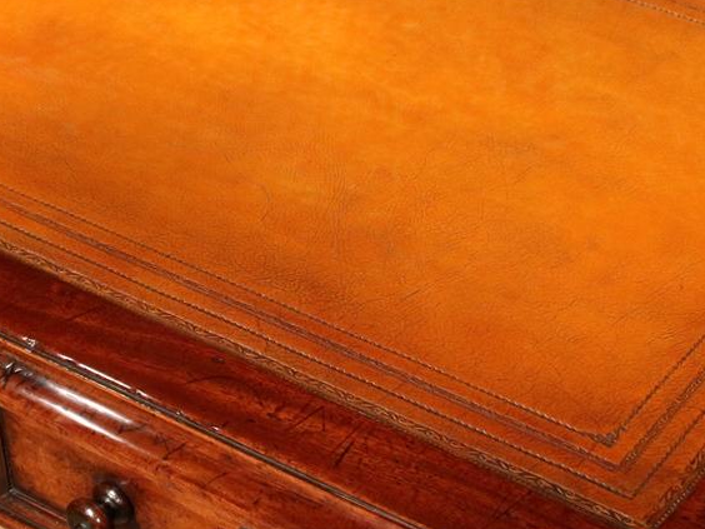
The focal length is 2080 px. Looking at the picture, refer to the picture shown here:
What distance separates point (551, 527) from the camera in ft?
4.12

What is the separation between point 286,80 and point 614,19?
11.2 inches

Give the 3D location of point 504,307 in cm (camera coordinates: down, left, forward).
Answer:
(3, -10, 142)

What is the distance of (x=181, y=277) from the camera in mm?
1447

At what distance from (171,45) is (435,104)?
228mm

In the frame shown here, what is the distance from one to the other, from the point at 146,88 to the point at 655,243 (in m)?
0.43

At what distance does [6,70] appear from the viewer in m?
1.65

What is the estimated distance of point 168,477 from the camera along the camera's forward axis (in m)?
1.33

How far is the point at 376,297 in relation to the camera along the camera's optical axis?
56.1 inches

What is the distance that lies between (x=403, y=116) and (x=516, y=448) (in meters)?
0.38

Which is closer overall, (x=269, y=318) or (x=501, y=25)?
(x=269, y=318)

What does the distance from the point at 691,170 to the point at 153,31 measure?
1.51 feet

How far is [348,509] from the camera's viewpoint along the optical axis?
1.28 metres

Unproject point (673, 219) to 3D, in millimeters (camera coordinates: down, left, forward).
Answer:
(-32, -230, 1493)

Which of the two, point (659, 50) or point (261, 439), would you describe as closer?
point (261, 439)

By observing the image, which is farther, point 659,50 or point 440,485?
point 659,50

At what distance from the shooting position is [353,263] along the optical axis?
1456 millimetres

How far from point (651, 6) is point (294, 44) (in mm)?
302

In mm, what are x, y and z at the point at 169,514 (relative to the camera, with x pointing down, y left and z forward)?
(174, 127, 1445)

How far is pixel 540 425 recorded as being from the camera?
4.35ft

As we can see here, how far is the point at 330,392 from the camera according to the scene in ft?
4.45
